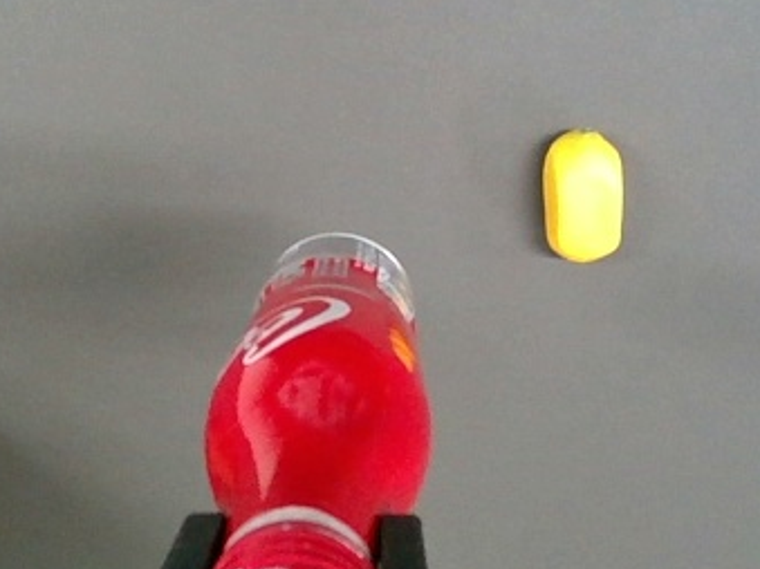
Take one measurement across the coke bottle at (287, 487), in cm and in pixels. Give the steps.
True span ≈ 4.1 cm
Edges: (212, 485), (418, 491)
Apparent span = √((418 − 212)² + (491 − 485)²) = 206 px
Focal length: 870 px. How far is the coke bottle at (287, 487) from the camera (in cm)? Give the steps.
Distance from the camera = focal length × true span / apparent span = 870 × 4.1 / 206 = 17.3 cm
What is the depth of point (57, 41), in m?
0.527
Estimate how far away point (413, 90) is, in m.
0.533
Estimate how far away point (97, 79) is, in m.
0.535
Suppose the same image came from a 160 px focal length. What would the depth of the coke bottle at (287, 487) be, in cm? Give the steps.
Distance from the camera = focal length × true span / apparent span = 160 × 4.1 / 206 = 3.2 cm
